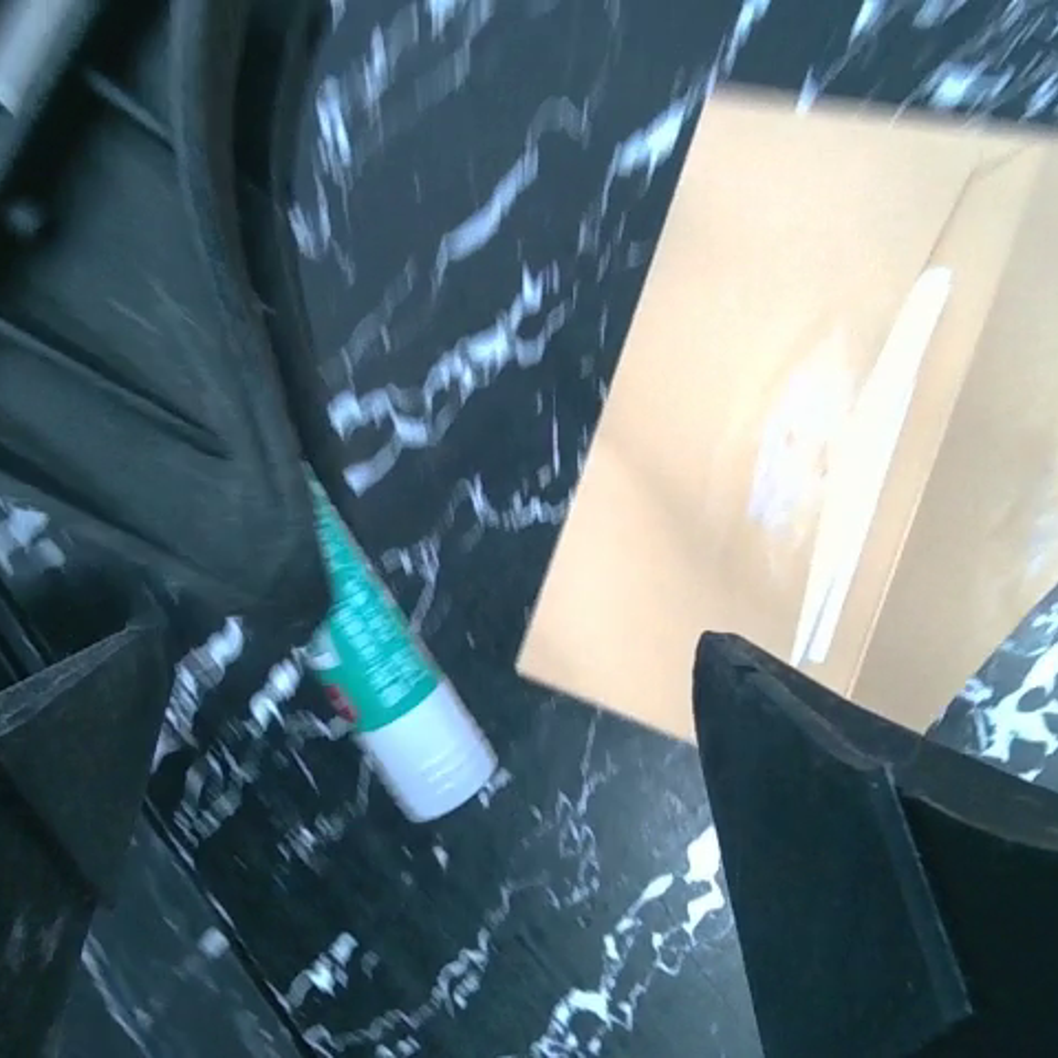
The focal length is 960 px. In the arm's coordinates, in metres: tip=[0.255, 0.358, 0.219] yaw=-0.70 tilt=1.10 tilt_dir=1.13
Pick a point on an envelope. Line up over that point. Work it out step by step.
Envelope: at (858, 472)
Where the gripper would land: (705, 673)
Gap right in the picture ≈ 0.053 m
Gap up in the picture ≈ 0.063 m
Picture right, in the arm's axes = (cos(yaw), sin(yaw)) = (cos(-0.70), sin(-0.70)) = (0.765, -0.644)
Picture up, in the arm's axes = (-sin(yaw), cos(yaw)) = (0.644, 0.765)
Move = gap right × picture right + gap up × picture up = 0.053 × (0.765, -0.644) + 0.063 × (0.644, 0.765) = (0.081, 0.014) m
Goal = tip + move = (0.255, 0.358) + (0.081, 0.014) = (0.336, 0.372) m
Distance to move = √(0.081² + 0.014²) = 0.082 m
Lined up to begin with (within 0.02 m)? 0.082 ≥ 0.02, so no
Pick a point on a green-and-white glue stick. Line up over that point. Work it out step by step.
Green-and-white glue stick: at (422, 743)
Where the gripper would land: (705, 673)
Gap right in the picture ≈ -0.014 m
Gap up in the picture ≈ -0.016 m
Picture right, in the arm's axes = (cos(yaw), sin(yaw)) = (cos(-0.70), sin(-0.70)) = (0.765, -0.644)
Picture up, in the arm's axes = (-sin(yaw), cos(yaw)) = (0.644, 0.765)
Move = gap right × picture right + gap up × picture up = -0.014 × (0.765, -0.644) + (-0.016) × (0.644, 0.765) = (-0.021, -0.003) m
Goal = tip + move = (0.255, 0.358) + (-0.021, -0.003) = (0.234, 0.355) m
Distance to move = √((-0.021)² + (-0.003)²) = 0.021 m
Lined up to begin with (within 0.02 m)? 0.021 ≥ 0.02, so no
